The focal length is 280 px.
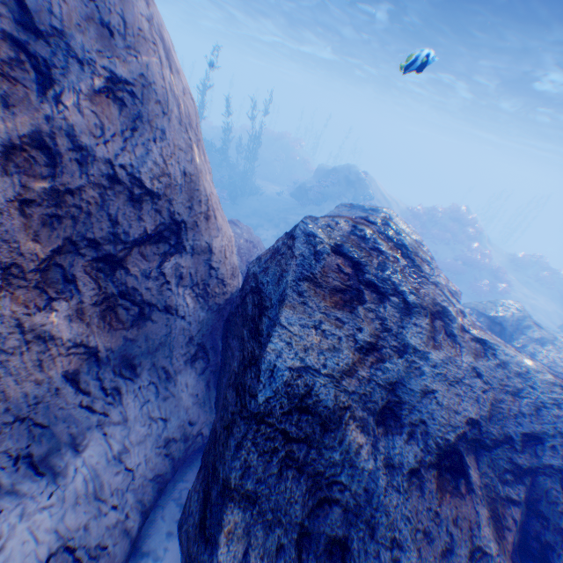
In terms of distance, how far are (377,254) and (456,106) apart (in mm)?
36482

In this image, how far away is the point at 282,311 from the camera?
11.0 ft

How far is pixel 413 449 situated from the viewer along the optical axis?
3.38m

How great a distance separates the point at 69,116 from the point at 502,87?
89.7 ft

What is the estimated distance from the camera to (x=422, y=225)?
75.3 ft

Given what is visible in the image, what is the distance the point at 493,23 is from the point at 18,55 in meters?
18.1

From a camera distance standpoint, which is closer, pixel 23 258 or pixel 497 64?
pixel 23 258

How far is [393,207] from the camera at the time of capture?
22.5 m

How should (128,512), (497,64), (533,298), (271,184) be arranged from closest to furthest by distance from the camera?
(128,512) < (497,64) < (533,298) < (271,184)

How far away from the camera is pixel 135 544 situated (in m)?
3.75

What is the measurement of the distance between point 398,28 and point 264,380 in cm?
2238

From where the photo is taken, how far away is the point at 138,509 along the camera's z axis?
12.7 ft

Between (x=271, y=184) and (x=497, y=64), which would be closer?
(x=497, y=64)

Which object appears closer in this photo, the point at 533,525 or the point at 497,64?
the point at 533,525

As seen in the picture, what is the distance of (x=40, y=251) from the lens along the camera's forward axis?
9.91 ft

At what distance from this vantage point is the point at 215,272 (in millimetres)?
4957

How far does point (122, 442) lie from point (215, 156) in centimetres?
2283

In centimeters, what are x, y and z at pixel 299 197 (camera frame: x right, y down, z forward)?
(147, -684, 2291)

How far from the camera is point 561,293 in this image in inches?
893

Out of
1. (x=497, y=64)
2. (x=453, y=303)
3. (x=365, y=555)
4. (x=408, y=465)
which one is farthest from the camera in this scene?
(x=497, y=64)

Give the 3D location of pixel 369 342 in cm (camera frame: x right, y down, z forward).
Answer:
(113, 78, 361)

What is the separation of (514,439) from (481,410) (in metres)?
0.70

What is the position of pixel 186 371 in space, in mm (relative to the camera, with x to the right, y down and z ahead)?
(-1605, 1516, 4734)
